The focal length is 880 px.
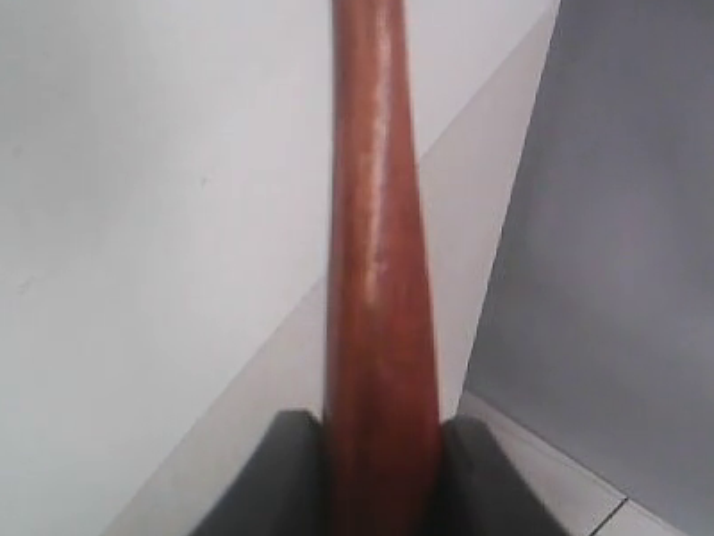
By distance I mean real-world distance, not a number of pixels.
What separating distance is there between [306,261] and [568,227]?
2.896ft

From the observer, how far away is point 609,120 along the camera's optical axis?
113.0 centimetres

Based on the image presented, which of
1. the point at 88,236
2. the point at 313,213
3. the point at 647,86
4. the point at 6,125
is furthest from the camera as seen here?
the point at 647,86

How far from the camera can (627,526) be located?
1.713m

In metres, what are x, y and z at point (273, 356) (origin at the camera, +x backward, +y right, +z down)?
(-0.521, -0.049, 0.052)

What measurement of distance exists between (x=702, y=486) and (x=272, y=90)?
1.378 m

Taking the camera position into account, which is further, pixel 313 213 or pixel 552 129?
pixel 552 129

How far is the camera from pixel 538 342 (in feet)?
5.010

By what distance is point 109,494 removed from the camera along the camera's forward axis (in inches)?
16.50

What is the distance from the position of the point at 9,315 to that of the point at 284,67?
149 millimetres

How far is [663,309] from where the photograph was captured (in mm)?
1296

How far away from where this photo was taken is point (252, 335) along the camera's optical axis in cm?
47.4

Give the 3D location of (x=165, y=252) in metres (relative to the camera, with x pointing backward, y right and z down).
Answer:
(-0.357, -0.077, -0.006)

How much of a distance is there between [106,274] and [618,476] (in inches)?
58.25

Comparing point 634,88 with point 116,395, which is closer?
point 116,395

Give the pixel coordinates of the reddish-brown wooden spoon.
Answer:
(375, 224)

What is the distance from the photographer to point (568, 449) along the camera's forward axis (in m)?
1.659

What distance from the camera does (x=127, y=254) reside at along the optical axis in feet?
1.100
